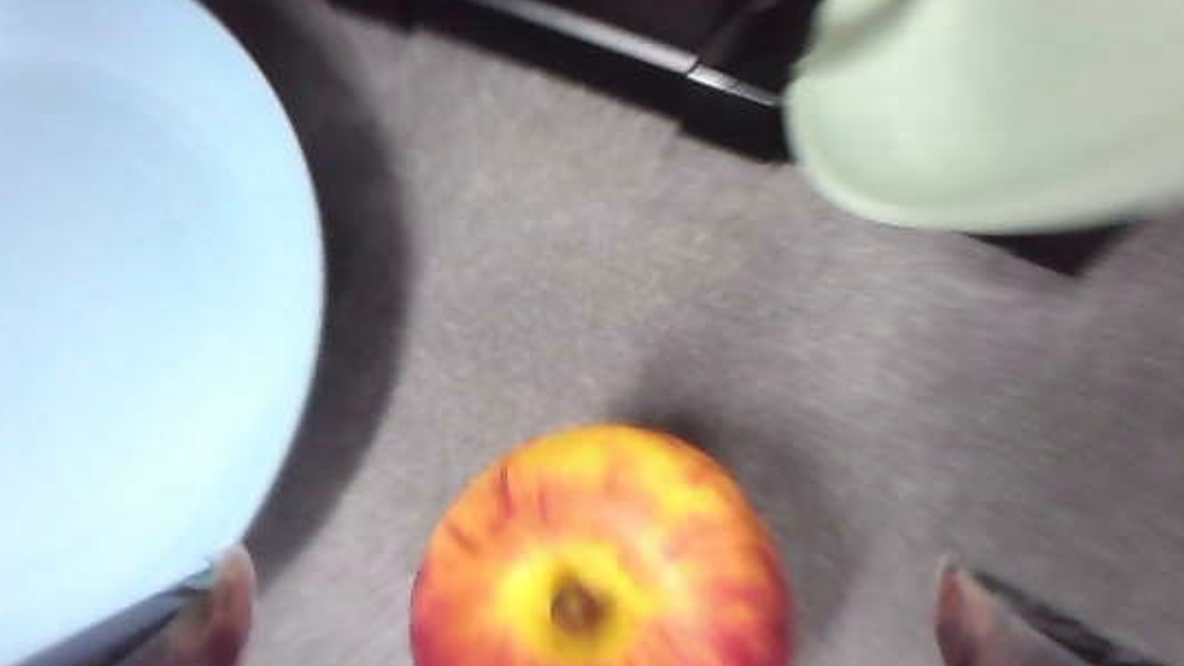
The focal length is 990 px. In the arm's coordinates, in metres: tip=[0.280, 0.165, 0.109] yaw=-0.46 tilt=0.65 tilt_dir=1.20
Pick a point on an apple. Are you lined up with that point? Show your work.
Apple: pixel (602, 618)
Where the gripper would land if it went straight down: (609, 601)
Offset right in the image ≈ -0.002 m
Offset up in the image ≈ -0.003 m
Image right, in the arm's axes = (cos(yaw), sin(yaw)) = (cos(-0.46), sin(-0.46)) = (0.896, -0.444)
Image up, in the arm's axes = (-sin(yaw), cos(yaw)) = (0.444, 0.896)
Move = offset right * image right + offset up * image up = -0.002 * (0.896, -0.444) + (-0.003) * (0.444, 0.896) = (-0.003, -0.002) m
Target = tip + move = (0.280, 0.165) + (-0.003, -0.002) = (0.277, 0.163) m
Length of the move = sqrt((-0.003)^2 + (-0.002)^2) = 0.004 m
Lined up (within 0.02 m)? 0.004 < 0.02, so yes
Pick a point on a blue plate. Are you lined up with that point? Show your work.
Blue plate: pixel (66, 289)
Where the gripper would land if it went straight down: (609, 601)
Offset right in the image ≈ -0.138 m
Offset up in the image ≈ 0.078 m
Image right, in the arm's axes = (cos(yaw), sin(yaw)) = (cos(-0.46), sin(-0.46)) = (0.896, -0.444)
Image up, in the arm's axes = (-sin(yaw), cos(yaw)) = (0.444, 0.896)
Move = offset right * image right + offset up * image up = -0.138 * (0.896, -0.444) + 0.078 * (0.444, 0.896) = (-0.089, 0.131) m
Target = tip + move = (0.280, 0.165) + (-0.089, 0.131) = (0.191, 0.296) m
Length of the move = sqrt((-0.089)^2 + 0.131^2) = 0.158 m
Lined up (within 0.02 m)? 0.158 >= 0.02, so no
